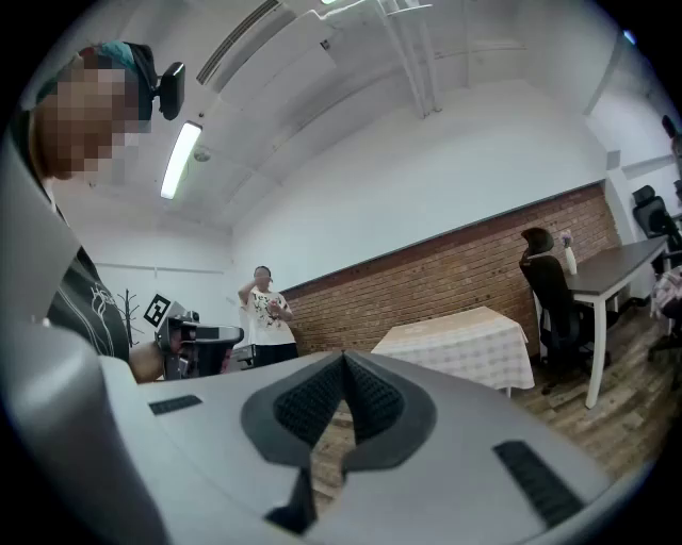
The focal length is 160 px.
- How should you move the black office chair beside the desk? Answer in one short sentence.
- Hold it firmly by the backrest and roll it slowly, keeping clear of the desk legs.
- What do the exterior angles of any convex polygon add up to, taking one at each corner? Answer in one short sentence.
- They always add up to 360 degrees.
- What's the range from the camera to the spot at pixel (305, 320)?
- 2.15 metres.
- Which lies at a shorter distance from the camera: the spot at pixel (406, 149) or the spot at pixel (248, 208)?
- The spot at pixel (406, 149).
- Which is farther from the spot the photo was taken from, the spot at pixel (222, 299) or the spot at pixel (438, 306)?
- The spot at pixel (222, 299).
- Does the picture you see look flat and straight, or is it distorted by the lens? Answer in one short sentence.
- It is strongly distorted by a fisheye lens, with dark, curved corners.
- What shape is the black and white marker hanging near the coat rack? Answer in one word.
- Square
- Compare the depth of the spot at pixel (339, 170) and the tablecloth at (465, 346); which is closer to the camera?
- The tablecloth at (465, 346).
